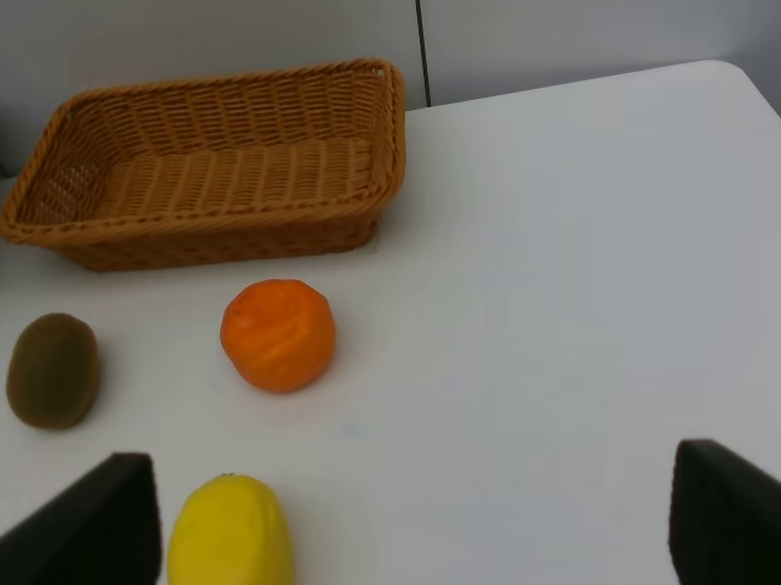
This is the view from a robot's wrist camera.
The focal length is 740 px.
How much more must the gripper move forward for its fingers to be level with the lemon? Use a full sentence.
In the gripper's forward direction, the gap from the tips to the lemon measures 7.2 in.
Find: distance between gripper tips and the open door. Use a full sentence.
No open door in view, so I can't say.
